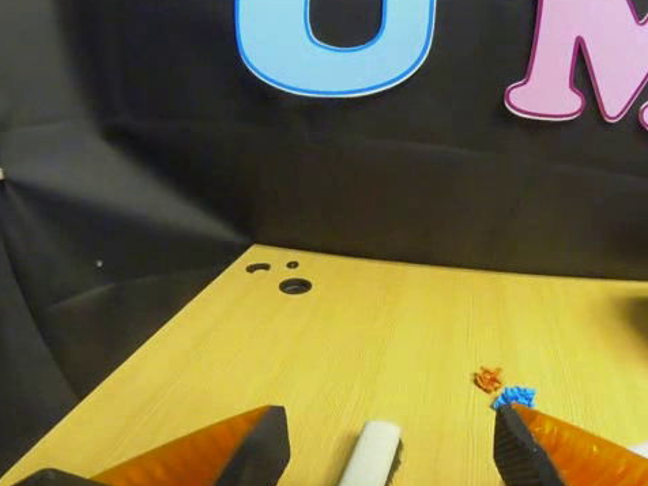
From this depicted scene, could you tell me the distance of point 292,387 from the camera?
0.48 m

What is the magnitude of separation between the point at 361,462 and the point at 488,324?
0.33 m

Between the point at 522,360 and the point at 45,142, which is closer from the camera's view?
the point at 522,360

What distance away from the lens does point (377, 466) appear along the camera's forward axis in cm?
32.7

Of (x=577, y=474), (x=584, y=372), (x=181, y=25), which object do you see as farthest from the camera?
(x=181, y=25)

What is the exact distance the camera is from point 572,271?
2.145ft

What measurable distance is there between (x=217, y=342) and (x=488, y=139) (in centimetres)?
49.3

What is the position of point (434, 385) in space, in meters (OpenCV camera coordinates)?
(0.125, 0.192, 0.474)

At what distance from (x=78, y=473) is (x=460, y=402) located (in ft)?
1.39

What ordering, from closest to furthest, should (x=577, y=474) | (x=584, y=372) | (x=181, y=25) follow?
1. (x=577, y=474)
2. (x=584, y=372)
3. (x=181, y=25)

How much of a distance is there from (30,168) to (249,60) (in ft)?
1.46

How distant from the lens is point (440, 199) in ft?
2.11

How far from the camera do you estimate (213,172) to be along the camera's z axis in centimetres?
72.5

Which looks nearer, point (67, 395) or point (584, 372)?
point (584, 372)

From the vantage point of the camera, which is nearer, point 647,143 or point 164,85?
point 647,143

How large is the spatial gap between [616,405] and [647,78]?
0.49m

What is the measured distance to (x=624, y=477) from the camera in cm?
7.9

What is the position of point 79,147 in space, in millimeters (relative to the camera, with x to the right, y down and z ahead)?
(-454, -185, 692)

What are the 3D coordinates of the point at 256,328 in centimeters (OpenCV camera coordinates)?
(-9.6, 13.6, 59.4)

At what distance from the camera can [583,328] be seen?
546 millimetres

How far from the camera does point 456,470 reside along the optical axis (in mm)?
354

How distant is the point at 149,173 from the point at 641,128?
827 millimetres

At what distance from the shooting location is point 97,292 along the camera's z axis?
73.7 centimetres
